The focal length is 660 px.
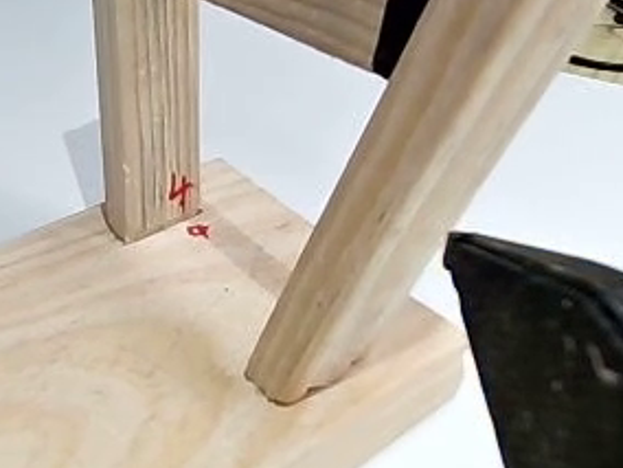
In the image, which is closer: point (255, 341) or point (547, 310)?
point (547, 310)

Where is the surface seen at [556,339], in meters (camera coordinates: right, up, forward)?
(0.026, -0.011, 0.079)

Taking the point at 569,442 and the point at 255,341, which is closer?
the point at 569,442

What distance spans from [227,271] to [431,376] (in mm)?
76

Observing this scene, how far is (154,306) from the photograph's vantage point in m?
0.223

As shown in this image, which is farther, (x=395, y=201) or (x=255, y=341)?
(x=255, y=341)

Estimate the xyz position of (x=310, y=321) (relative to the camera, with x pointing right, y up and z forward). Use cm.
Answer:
(-0.1, -2.3, 18.0)

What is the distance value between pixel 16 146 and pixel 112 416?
0.684 feet

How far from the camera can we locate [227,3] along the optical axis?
18.7cm

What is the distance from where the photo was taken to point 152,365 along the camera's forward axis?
20.3 cm

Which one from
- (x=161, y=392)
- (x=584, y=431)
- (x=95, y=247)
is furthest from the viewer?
(x=95, y=247)

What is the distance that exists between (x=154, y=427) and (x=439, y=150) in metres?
0.109

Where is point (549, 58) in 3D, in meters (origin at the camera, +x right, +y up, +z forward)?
(0.046, 0.035, 0.139)

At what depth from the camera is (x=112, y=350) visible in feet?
0.675

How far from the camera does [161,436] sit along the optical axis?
0.185m

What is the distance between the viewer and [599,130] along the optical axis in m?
0.399

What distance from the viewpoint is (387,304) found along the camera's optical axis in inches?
7.23

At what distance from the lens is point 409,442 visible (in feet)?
0.741

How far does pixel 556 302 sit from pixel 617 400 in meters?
0.013

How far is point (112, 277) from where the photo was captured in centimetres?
23.2

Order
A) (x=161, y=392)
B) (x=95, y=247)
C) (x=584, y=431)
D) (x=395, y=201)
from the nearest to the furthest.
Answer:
(x=584, y=431), (x=395, y=201), (x=161, y=392), (x=95, y=247)

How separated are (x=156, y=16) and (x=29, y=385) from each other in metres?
0.126

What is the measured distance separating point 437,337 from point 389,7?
0.111 metres
